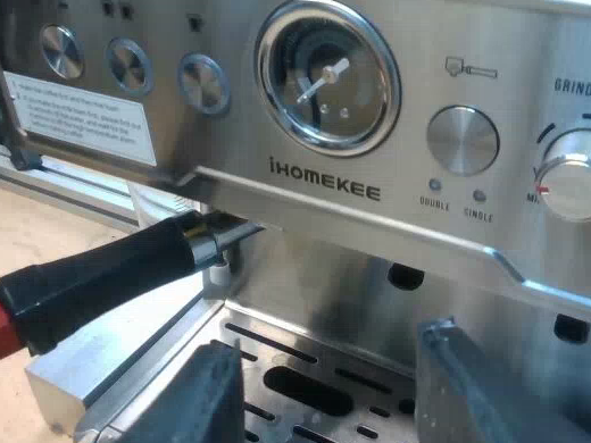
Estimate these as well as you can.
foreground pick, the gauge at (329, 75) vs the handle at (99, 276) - the gauge
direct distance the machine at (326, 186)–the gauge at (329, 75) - 0.037 metres
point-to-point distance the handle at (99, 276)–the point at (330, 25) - 0.139 metres
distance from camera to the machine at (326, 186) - 0.219 metres
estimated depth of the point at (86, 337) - 0.451 metres
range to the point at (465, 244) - 0.201 metres
